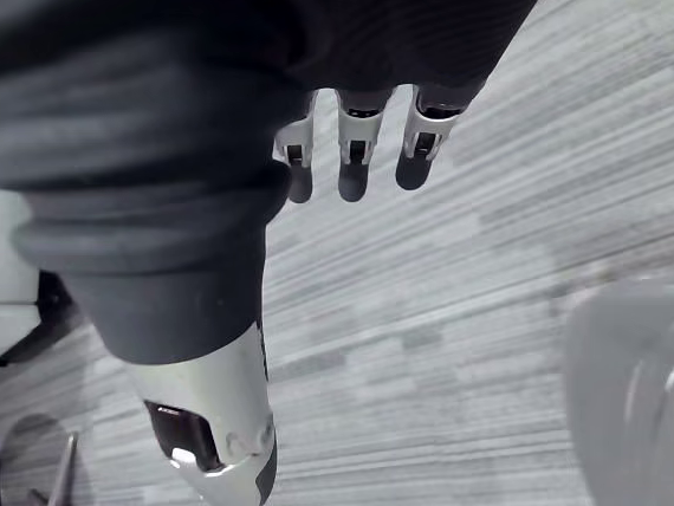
The point at (422, 192) or the point at (189, 359), which one's closer?
Answer: The point at (189, 359).
The point at (90, 65) or the point at (250, 266), which one's closer?
Answer: The point at (90, 65).
The point at (361, 264) or the point at (487, 376), which one's closer?
Answer: The point at (487, 376).
The point at (90, 65) and the point at (422, 192): distance?
Answer: 598 mm.
Estimate the camera's range to the point at (548, 352).
Answer: 491 mm.
